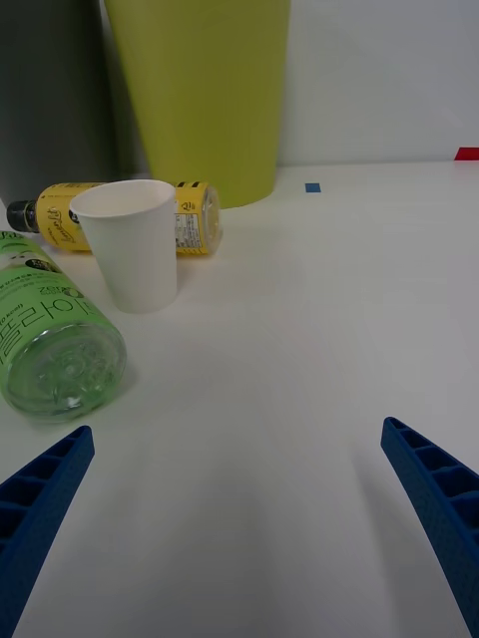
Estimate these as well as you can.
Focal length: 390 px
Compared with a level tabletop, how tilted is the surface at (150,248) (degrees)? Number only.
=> 81
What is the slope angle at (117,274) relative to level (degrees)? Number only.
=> 82
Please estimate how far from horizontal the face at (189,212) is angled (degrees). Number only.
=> 59
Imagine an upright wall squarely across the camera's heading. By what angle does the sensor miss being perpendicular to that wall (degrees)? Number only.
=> 54
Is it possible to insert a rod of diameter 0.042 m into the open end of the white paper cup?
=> yep
